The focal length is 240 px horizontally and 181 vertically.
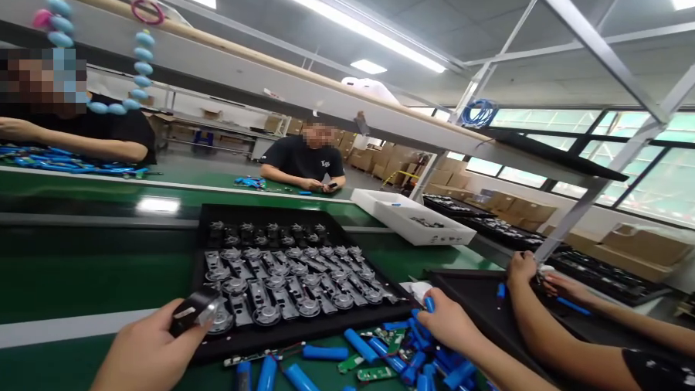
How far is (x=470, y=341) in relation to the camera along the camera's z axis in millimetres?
356

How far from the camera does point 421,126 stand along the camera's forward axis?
15.99 inches

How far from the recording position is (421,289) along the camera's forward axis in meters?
0.592

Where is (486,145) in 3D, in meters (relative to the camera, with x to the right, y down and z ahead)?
(0.278, -0.134, 0.488)

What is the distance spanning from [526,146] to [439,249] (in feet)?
2.596

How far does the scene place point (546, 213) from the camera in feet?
14.277

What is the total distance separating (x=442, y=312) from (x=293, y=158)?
1186mm

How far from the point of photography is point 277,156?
1.301 metres

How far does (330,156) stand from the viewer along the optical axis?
1.472 metres

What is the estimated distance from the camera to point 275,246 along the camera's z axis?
60.9cm

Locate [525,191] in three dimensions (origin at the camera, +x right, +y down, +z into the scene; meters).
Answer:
(3.881, -0.130, 5.384)

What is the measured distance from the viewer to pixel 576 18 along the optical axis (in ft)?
1.162

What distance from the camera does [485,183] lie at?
18.208ft

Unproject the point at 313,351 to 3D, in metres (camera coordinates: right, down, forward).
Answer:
(-0.052, 0.302, 0.362)
